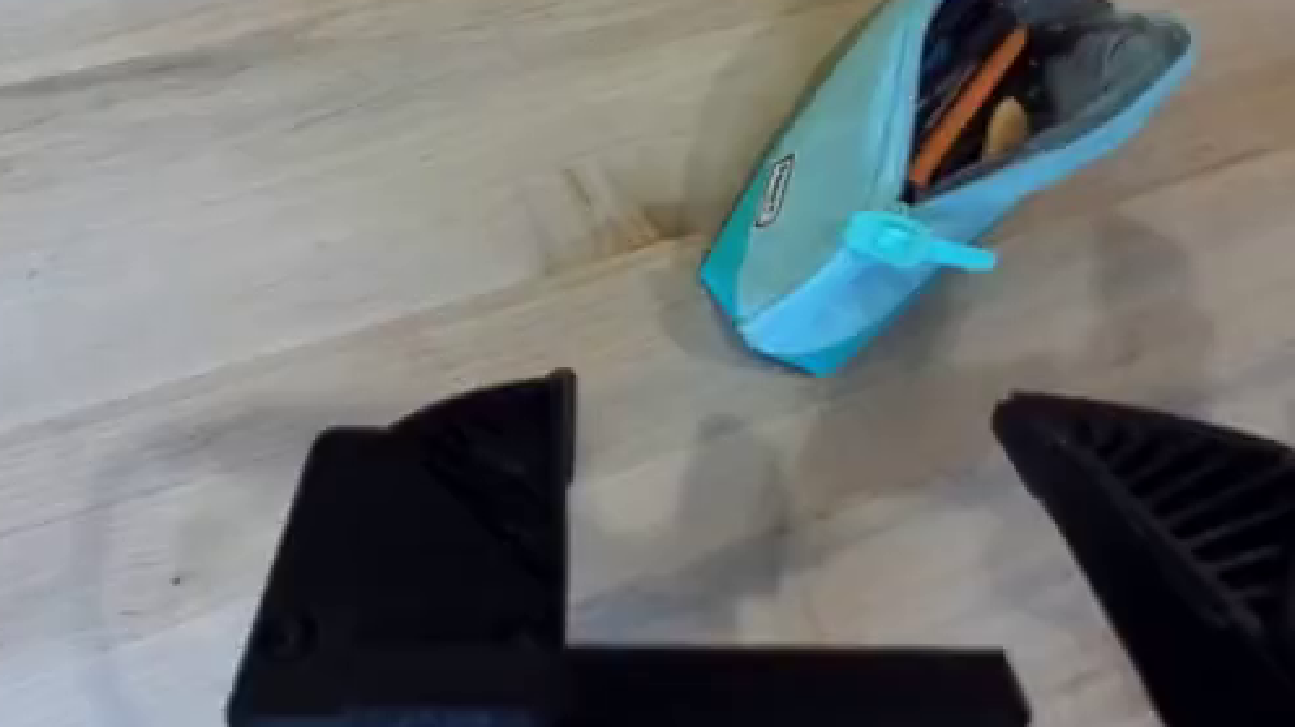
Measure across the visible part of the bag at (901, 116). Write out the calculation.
Physical span ≈ 9.2 cm
Edges: (845, 55), (997, 219)
Span in pixels = √((997 - 845)² + (219 - 55)²) = 224 px
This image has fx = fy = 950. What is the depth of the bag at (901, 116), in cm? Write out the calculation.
Depth = focal length × physical span / span in pixels = 950 × 9.2 / 224 = 39.0 cm
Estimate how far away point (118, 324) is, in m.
0.383
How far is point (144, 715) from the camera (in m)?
0.361
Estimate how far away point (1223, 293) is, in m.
0.487
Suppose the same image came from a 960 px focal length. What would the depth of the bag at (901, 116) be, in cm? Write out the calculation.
Depth = focal length × physical span / span in pixels = 960 × 9.2 / 224 = 39.4 cm
